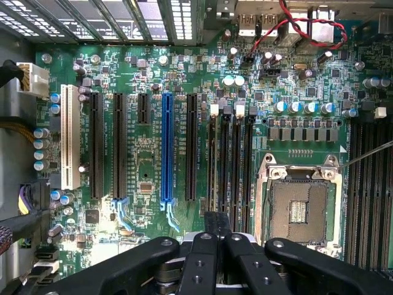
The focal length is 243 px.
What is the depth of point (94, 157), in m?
0.20
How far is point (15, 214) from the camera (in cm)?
19.4
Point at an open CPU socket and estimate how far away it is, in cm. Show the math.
Position in the image: (301, 209)
Edge pixels: (255, 200), (341, 203)
Span in the image = sqrt((341 - 255)**2 + (203 - 200)**2) = 86 px
Physical span ~ 7.6 cm
Depth = focal length * physical span / span in the image = 243 * 7.6 / 86 = 21.5 cm
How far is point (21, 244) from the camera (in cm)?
18.2
